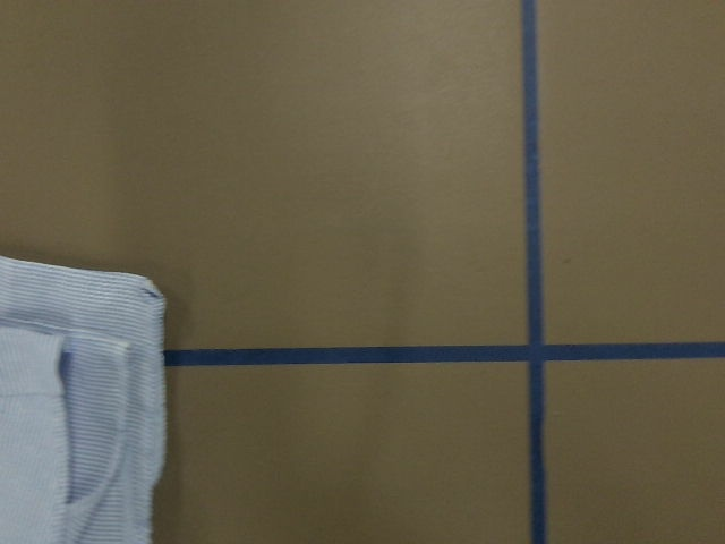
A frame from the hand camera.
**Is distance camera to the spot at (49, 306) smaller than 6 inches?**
nope

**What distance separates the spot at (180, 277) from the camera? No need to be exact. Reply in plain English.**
The camera is 13 inches from the spot at (180, 277).

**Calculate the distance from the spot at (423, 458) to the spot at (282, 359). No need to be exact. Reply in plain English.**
Roughly 4 inches.

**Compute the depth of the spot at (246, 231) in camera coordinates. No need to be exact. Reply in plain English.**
Roughly 13 inches from the viewpoint.

